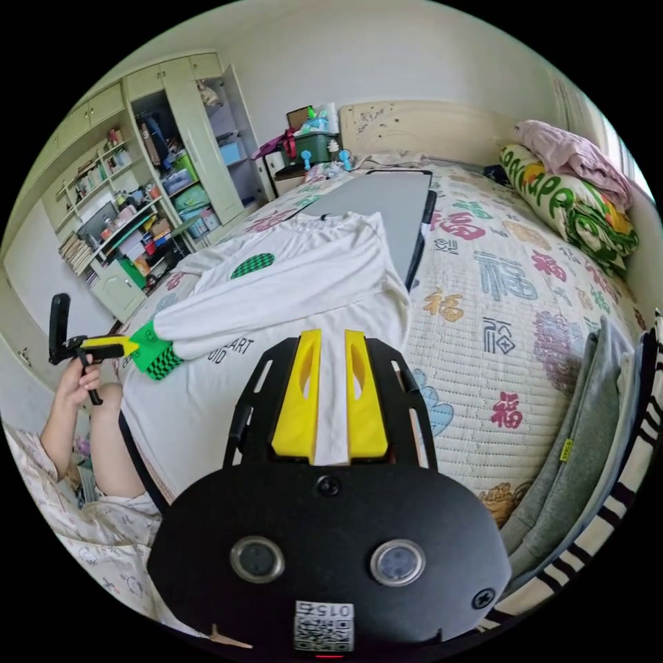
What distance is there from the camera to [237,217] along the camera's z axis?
252.7 cm

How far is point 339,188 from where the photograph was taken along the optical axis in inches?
37.27

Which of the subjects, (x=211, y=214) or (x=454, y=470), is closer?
(x=454, y=470)

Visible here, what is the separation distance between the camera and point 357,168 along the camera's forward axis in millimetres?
1389

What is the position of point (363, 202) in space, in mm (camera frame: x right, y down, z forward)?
(144, -560, 706)

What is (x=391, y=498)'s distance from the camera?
40 mm

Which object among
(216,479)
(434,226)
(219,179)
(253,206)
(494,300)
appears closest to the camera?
(216,479)

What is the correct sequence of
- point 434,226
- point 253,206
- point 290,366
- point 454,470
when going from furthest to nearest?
point 253,206
point 434,226
point 454,470
point 290,366

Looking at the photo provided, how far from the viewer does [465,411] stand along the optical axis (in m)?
0.23

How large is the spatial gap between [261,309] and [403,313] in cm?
26.9

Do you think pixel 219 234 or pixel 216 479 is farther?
pixel 219 234

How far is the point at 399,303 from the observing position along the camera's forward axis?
13.28 inches

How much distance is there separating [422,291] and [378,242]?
0.19m

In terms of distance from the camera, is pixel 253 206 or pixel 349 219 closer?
pixel 349 219

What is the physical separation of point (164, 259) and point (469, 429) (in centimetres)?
348.8

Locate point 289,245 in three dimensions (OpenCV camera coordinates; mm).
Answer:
(-127, -279, 565)

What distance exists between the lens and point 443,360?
0.28m

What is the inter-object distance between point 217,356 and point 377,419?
0.39 metres

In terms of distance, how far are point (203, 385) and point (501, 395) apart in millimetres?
519

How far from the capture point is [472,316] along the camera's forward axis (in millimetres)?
307

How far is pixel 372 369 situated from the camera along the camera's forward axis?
8.9cm

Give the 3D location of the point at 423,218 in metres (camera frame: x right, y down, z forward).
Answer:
(0.308, -0.383, 0.534)

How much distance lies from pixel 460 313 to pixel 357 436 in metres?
0.35
